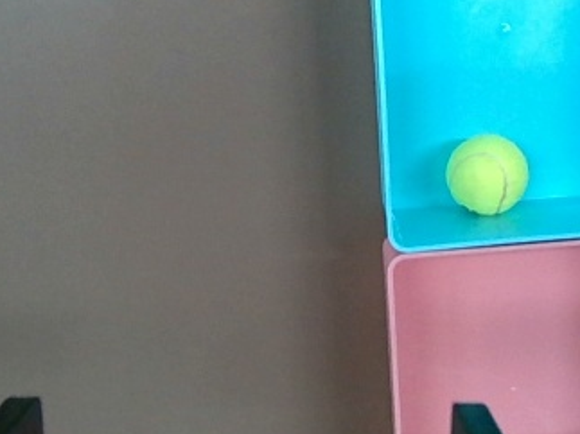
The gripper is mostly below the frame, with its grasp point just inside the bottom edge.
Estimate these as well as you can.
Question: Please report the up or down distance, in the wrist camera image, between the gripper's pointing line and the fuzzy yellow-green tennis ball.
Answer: Up 0.9 cm

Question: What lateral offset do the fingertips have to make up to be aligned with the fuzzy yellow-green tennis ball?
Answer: Right 16.4 cm

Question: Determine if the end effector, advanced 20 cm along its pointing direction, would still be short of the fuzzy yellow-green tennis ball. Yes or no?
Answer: Yes

